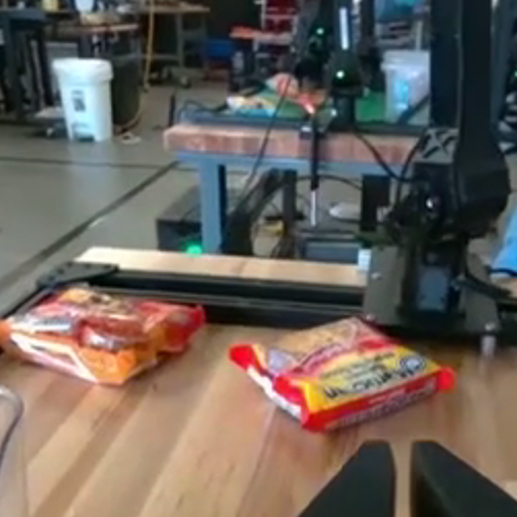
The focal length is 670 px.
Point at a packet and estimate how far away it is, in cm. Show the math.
Position in the image: (97, 334)
Opposite edges: (0, 319), (183, 351)
Apparent span = √((183 − 0)² + (351 − 319)²) = 186 px
Real span ≈ 15.1 cm
Depth = focal length × real span ÷ apparent span = 670 × 15.1 ÷ 186 = 54.4 cm
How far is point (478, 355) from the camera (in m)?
0.602
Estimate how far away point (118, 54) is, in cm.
552.0
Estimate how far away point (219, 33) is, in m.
5.643
